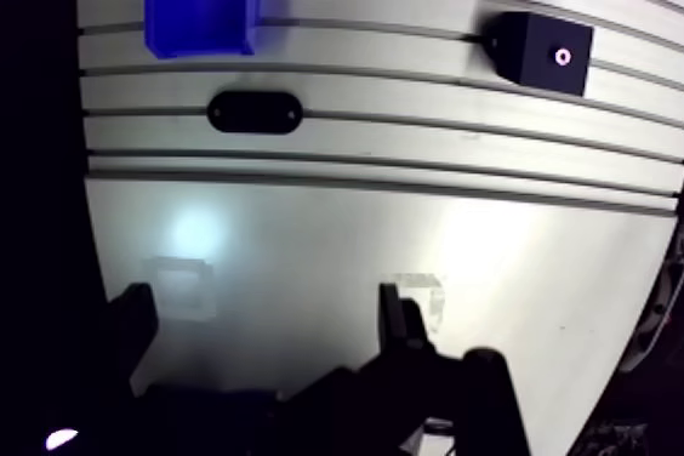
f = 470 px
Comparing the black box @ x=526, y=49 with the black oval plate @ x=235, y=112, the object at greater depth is the black oval plate.
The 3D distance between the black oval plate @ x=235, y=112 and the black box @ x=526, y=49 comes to thirty centimetres.
